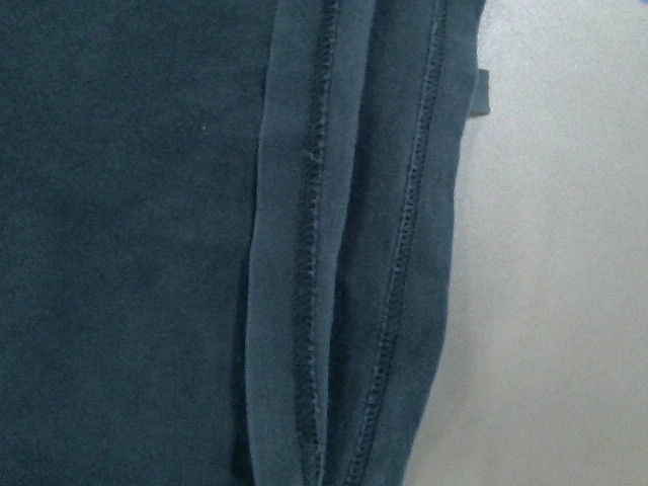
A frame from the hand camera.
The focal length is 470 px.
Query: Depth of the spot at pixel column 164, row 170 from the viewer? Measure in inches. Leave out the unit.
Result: 6.1
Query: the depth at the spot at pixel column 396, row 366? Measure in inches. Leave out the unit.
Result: 6.1
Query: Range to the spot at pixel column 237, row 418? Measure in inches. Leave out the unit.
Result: 6.0
